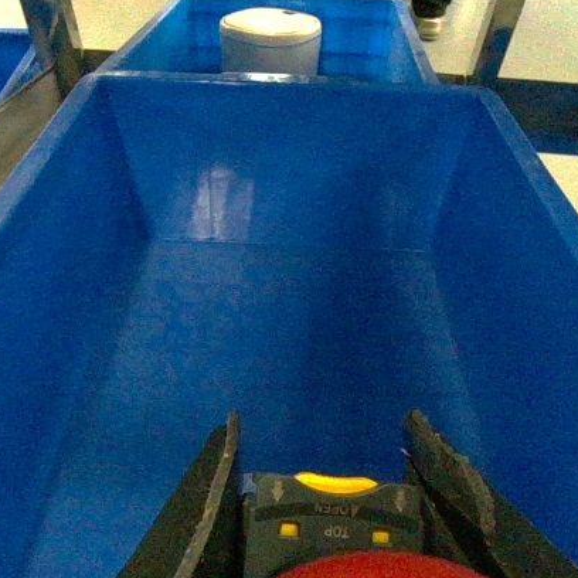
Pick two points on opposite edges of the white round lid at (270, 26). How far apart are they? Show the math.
True span ≈ 13.9 cm
Edge pixels: (221, 26), (320, 26)
Span in the image = 320 - 221 = 99 px
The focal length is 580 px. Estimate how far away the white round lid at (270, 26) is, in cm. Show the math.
Depth = focal length · true span / span in the image = 580 · 13.9 / 99 = 81.4 cm
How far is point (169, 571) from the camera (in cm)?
6.7
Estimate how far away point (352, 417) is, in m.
0.448
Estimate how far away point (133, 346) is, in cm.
49.5
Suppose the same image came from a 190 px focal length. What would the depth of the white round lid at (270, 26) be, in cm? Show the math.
Depth = focal length · true span / span in the image = 190 · 13.9 / 99 = 26.7 cm
